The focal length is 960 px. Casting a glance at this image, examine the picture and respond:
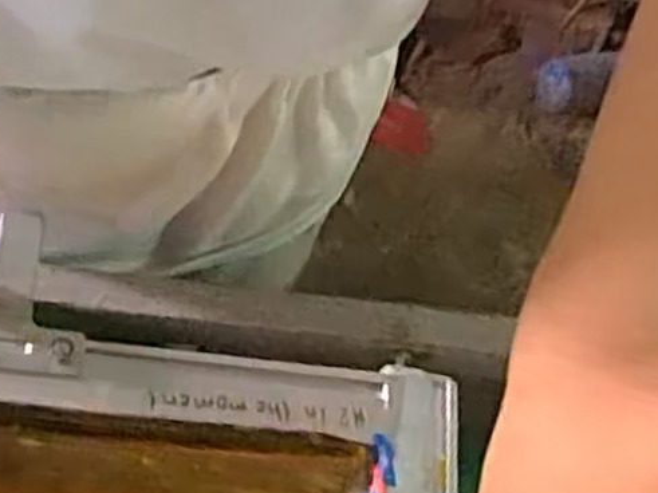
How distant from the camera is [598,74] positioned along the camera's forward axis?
1.633m

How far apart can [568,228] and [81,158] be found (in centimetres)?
26.0

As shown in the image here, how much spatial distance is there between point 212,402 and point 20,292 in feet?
0.387

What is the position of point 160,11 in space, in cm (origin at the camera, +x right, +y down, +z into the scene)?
(-5.3, -7.5, 30.3)

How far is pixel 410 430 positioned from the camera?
1.708ft

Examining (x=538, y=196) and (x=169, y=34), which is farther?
(x=538, y=196)

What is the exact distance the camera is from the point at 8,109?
43.7 centimetres

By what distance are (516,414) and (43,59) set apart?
20.9 centimetres

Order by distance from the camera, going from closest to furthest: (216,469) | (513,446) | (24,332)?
1. (513,446)
2. (216,469)
3. (24,332)

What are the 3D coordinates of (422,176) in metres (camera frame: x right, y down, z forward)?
(0.141, -0.109, 1.563)

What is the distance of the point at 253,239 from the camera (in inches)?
24.00

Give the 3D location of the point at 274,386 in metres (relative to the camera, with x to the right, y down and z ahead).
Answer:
(-0.030, 0.075, 0.515)

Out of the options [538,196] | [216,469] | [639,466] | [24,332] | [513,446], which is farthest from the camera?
[538,196]

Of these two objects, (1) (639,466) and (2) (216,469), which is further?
(2) (216,469)

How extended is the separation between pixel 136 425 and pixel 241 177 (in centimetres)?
16.9

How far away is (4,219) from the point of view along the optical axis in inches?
19.94

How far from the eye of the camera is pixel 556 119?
1634 millimetres

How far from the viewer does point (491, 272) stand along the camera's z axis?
154.7 cm

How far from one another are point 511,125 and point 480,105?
75mm

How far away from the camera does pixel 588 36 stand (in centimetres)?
166.5

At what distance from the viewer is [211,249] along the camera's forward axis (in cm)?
59.5

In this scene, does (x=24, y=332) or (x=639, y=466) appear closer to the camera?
(x=639, y=466)

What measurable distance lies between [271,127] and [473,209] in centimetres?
109.6
